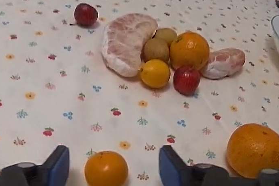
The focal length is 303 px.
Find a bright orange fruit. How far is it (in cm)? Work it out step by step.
Position in the image: (105, 171)
Opposite edges: (85, 179), (127, 167)
Span in pixels = √((127 - 85)² + (179 - 167)²) = 44 px
Real span ≈ 2.5 cm
Distance from the camera = focal length · real span / span in pixels = 303 · 2.5 / 44 = 17.2 cm
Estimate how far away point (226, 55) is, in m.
0.288
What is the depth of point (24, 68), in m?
0.241
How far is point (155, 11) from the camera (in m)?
0.381
